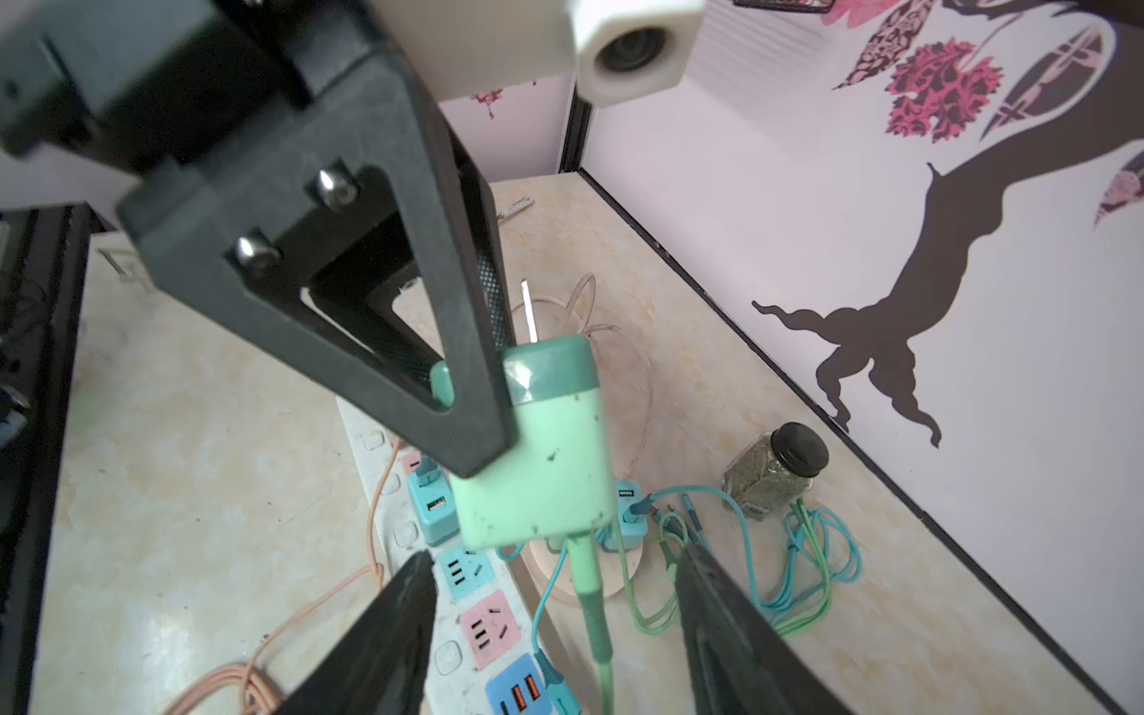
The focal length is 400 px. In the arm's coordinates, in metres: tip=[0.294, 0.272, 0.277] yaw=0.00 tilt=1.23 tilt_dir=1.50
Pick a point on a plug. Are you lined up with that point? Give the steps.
Plug: at (543, 472)
Where the gripper would land if it went straight down: (478, 683)
Error right in the picture ≈ -0.004 m
Error up in the picture ≈ 0.015 m
Picture right, in the arm's axes = (cos(yaw), sin(yaw)) = (cos(0.00), sin(0.00)) = (1.000, 0.000)
Picture up, in the arm's axes = (-sin(yaw), cos(yaw)) = (0.000, 1.000)
Move = error right × picture right + error up × picture up = -0.004 × (1.000, 0.000) + 0.015 × (0.000, 1.000) = (-0.004, 0.015) m
Target = tip + move = (0.294, 0.272) + (-0.004, 0.015) = (0.290, 0.287) m
Distance to move = √((-0.004)² + 0.015²) = 0.016 m
Lined up (within 0.02 m)? 0.016 < 0.02, so yes
